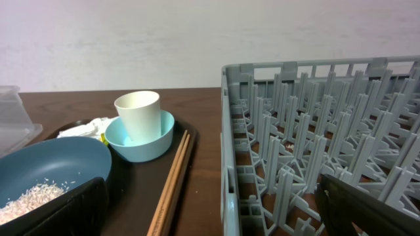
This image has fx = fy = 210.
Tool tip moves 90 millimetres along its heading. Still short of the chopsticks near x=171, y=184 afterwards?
Yes.

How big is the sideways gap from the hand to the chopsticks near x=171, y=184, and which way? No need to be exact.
53 millimetres left.

